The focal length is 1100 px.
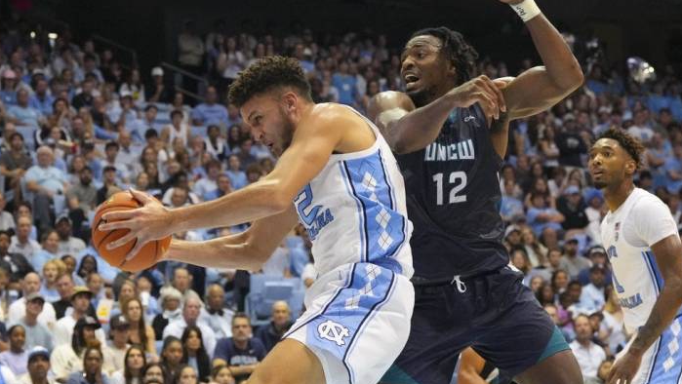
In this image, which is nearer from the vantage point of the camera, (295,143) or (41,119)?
(295,143)

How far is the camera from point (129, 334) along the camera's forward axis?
10.1 meters

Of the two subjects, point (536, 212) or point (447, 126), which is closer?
point (447, 126)

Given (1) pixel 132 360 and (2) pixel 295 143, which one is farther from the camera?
(1) pixel 132 360

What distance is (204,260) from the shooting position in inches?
176

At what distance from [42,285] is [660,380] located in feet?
22.3

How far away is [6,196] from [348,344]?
9.16 m

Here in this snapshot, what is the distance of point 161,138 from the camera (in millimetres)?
14326

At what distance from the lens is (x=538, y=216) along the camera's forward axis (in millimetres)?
14915

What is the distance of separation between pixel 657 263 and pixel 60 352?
19.2 ft

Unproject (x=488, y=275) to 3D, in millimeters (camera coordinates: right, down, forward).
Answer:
(650, 368, 4840)

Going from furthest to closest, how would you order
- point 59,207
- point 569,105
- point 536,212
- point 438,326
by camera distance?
point 569,105 → point 536,212 → point 59,207 → point 438,326

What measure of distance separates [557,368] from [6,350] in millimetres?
6123

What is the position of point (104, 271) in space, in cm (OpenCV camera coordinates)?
(-245, 82, 1136)

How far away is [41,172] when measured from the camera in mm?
12233

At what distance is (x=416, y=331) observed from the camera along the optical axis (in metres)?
4.74

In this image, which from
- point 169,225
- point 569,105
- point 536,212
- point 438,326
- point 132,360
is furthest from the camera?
point 569,105

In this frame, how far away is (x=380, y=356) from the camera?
3900 millimetres

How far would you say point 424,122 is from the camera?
438 cm

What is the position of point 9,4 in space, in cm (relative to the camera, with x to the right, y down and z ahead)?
(-561, -318, 1853)

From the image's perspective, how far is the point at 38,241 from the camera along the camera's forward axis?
1154cm

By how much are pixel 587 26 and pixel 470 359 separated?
18.0 metres

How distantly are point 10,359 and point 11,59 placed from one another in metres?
6.58
